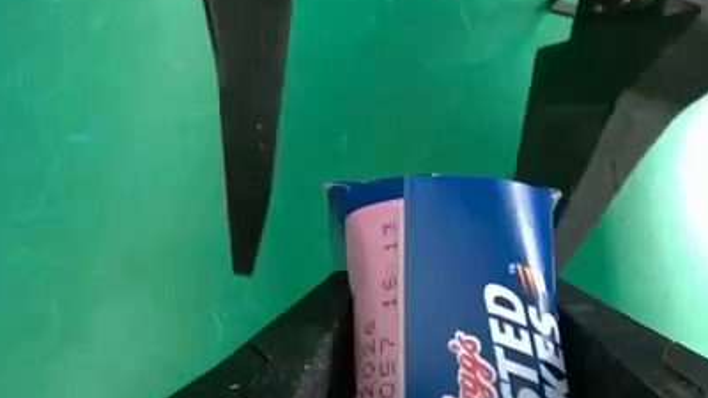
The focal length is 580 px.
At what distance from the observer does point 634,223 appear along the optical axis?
0.34 metres

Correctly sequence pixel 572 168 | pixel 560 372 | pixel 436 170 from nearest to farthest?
pixel 560 372 < pixel 572 168 < pixel 436 170

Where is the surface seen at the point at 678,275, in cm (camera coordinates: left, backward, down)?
(-20.0, -33.7, 4.7)

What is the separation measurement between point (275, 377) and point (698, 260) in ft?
1.18

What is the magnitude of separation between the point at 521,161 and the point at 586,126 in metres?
0.02

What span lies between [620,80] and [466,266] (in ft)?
0.21

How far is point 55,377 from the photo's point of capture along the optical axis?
244 mm

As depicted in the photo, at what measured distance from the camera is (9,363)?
24.2 centimetres

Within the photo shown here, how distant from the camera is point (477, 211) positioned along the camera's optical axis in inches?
3.43

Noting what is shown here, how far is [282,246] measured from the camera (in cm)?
28.4

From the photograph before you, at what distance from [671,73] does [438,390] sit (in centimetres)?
8.3

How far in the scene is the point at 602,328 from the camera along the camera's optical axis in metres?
0.08

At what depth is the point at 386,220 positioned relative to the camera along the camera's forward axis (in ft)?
0.29

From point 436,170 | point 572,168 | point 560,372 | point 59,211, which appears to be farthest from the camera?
point 436,170

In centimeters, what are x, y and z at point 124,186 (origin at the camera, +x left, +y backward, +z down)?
(10.6, -27.6, -0.6)

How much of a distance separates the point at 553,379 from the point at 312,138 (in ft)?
0.80

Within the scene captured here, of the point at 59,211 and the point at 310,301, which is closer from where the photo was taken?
the point at 310,301

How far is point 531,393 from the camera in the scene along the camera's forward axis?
75 millimetres

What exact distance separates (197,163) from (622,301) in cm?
24.7

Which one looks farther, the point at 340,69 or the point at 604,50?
the point at 340,69

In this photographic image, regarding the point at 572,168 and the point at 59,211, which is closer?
the point at 572,168

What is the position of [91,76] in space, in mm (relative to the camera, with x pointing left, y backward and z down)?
(127, -290, -59)

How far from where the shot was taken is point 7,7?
292mm
